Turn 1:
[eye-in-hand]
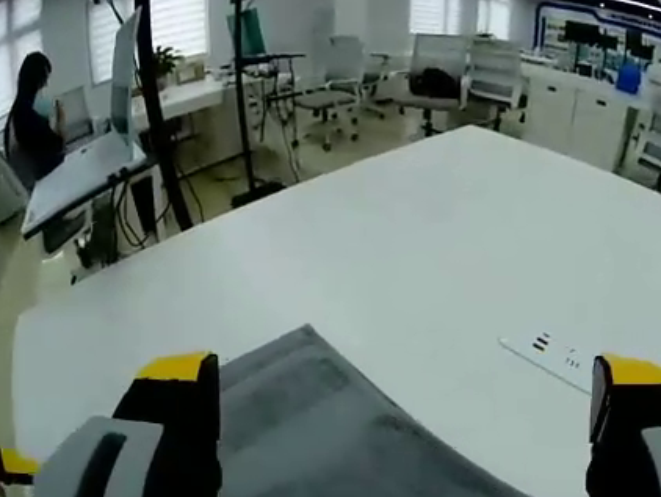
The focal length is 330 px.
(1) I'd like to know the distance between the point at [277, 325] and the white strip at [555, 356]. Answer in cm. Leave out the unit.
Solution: 30.0
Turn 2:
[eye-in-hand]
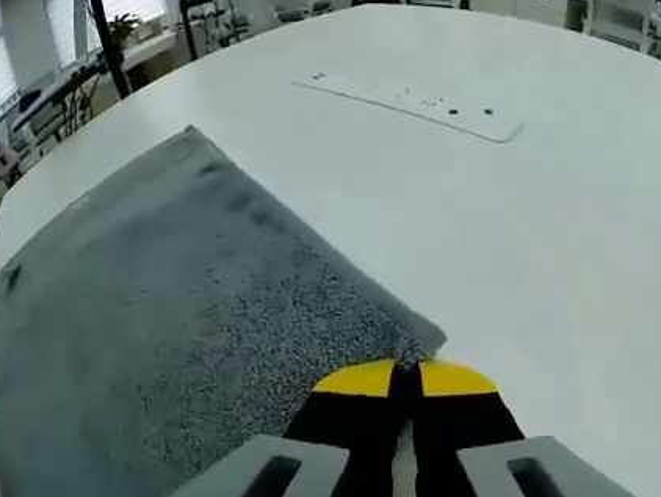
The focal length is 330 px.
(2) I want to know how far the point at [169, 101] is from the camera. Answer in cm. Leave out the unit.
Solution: 48.7
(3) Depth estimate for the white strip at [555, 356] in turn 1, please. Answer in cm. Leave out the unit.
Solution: 27.3
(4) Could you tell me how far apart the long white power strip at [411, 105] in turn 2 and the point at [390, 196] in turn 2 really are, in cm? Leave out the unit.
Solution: 13.9
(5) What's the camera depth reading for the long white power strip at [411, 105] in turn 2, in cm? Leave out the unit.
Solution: 29.8
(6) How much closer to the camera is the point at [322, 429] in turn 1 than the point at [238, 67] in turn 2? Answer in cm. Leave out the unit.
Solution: 26.6
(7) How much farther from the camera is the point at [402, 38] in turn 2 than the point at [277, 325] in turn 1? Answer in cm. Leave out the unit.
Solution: 12.8
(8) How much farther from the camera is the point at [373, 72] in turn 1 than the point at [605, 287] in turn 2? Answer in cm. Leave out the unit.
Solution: 303.1
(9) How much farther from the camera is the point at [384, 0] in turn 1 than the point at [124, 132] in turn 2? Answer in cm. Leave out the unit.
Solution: 283.2
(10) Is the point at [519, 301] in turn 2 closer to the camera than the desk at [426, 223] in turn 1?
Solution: Yep.
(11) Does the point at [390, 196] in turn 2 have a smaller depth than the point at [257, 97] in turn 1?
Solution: Yep.
